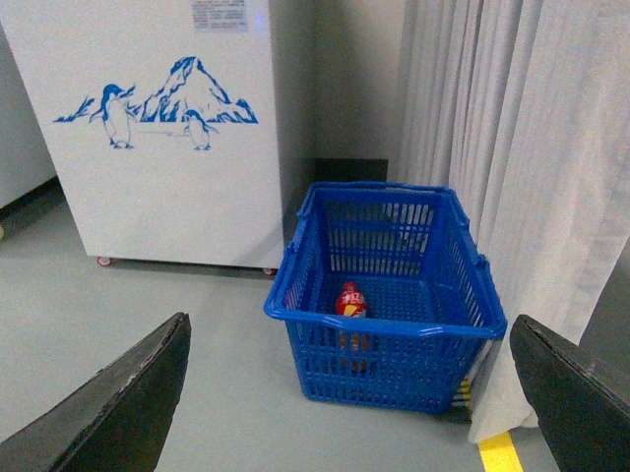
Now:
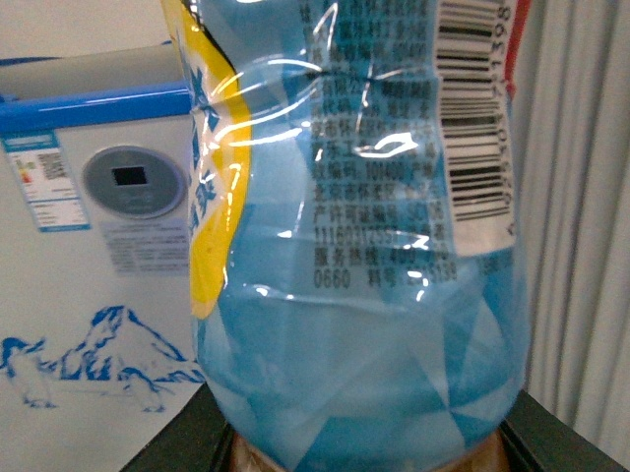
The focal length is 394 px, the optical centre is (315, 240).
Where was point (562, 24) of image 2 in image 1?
out of view
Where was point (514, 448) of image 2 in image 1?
on the gripper
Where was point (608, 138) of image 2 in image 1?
out of view
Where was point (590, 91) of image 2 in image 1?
out of view
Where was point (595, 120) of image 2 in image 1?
out of view
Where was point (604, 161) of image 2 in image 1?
out of view
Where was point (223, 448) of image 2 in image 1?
on the gripper
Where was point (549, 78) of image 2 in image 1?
out of view
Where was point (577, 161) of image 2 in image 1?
out of view
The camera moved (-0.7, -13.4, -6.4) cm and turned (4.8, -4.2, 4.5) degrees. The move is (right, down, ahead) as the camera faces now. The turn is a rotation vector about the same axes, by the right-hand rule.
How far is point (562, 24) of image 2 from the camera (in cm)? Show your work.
Match in image 1: out of view, so can't triangulate
Estimated depth ≈ 39.7 cm
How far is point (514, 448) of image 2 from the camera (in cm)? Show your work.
Match in image 1: it moves with the camera, so can't triangulate
Estimated depth ≈ 6.7 cm
